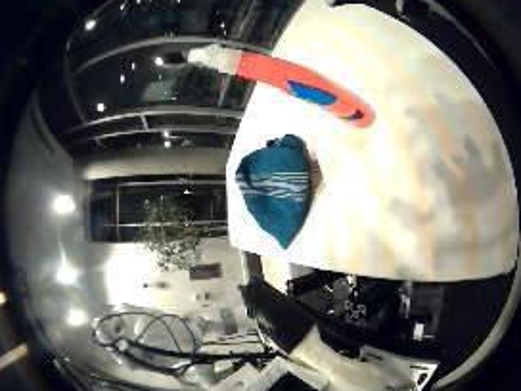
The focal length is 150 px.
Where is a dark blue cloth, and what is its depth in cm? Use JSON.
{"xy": [272, 175], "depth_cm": 33.9}
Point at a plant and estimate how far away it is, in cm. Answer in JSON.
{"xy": [169, 234], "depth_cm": 196.9}
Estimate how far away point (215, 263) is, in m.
2.869
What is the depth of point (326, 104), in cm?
15.3
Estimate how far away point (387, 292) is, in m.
0.243
